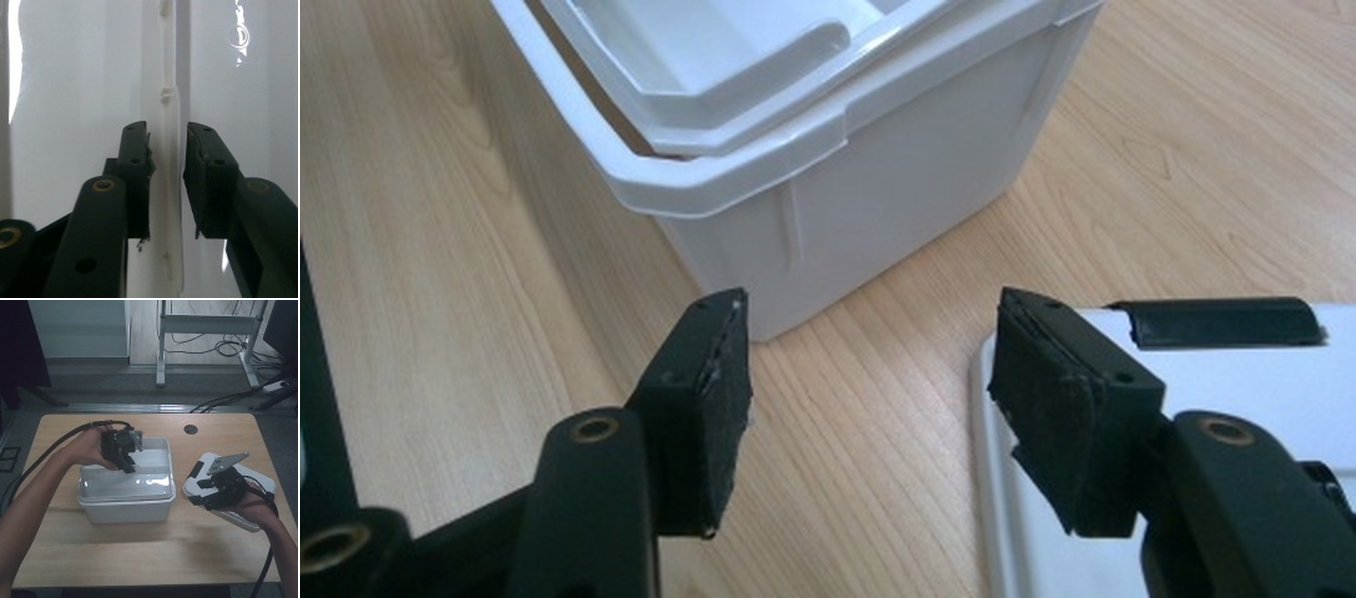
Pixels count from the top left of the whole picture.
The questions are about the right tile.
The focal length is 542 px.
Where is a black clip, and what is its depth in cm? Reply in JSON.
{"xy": [1227, 322], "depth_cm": 20.4}
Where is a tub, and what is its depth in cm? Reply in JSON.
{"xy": [799, 150], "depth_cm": 12.6}
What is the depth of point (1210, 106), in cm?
28.8
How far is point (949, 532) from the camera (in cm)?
20.2
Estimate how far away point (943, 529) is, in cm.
20.3
